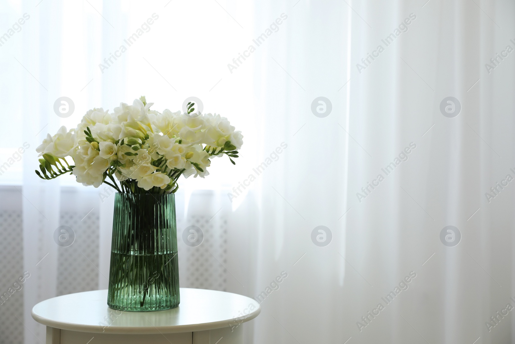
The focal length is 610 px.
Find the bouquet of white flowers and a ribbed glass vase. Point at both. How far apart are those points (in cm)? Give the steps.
Bouquet of white flowers: at (139, 148), depth ≈ 105.1 cm
Ribbed glass vase: at (144, 253), depth ≈ 110.5 cm
Gap across the image ≈ 19.0 cm
Depth gap = 110.5 − 105.1 = 5.4 cm
Distance = √(gap across the image² + depth gap²) = √(19.0² + 5.4²) = 19.8 cm
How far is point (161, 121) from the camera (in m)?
1.080
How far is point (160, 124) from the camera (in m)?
1.078
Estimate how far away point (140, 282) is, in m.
1.107
